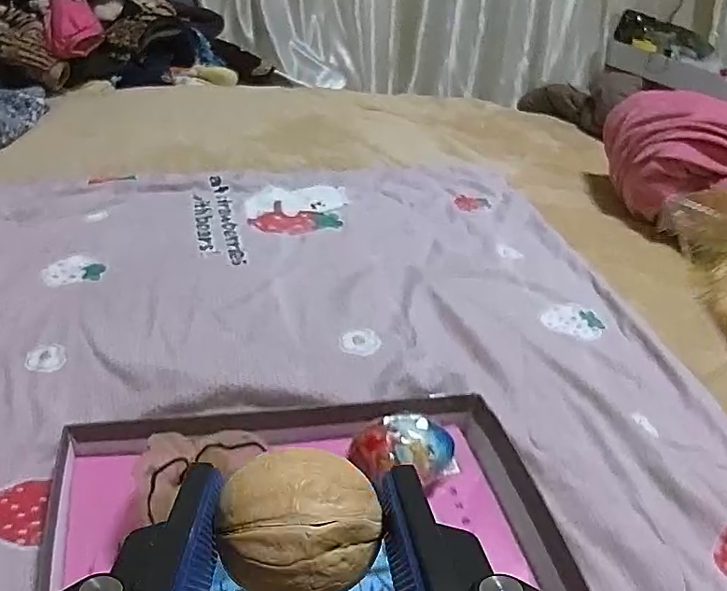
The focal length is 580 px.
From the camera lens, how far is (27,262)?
1.831ft

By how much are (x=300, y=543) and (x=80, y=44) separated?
5.484ft

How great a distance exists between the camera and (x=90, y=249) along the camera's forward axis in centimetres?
59.6

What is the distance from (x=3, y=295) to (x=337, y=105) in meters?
1.010

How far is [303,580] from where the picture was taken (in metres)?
0.098

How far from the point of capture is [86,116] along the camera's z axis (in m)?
1.161

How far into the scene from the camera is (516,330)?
0.558 m

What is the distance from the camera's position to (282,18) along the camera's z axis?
7.259 ft

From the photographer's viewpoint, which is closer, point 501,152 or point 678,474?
point 678,474

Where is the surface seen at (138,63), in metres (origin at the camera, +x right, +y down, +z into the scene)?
(-0.673, -0.724, 1.581)

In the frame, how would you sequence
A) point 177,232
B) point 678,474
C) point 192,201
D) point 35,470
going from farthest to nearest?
point 192,201 → point 177,232 → point 678,474 → point 35,470

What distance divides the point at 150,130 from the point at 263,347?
2.544 ft

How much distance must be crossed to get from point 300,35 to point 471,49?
866 millimetres

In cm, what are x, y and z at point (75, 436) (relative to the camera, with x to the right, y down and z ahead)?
(-19.9, 9.7, 35.6)

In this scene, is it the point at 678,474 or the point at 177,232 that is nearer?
the point at 678,474

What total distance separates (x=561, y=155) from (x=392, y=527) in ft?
4.127

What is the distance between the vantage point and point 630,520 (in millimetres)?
371

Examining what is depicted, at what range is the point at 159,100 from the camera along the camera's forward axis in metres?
1.298

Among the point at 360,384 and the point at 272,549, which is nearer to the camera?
the point at 272,549

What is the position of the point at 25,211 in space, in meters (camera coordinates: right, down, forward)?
(-0.446, -0.119, 0.670)

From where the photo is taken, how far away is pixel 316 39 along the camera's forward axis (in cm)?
231.9

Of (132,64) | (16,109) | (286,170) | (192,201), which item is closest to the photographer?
(192,201)

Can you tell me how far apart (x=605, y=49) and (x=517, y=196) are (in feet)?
8.354
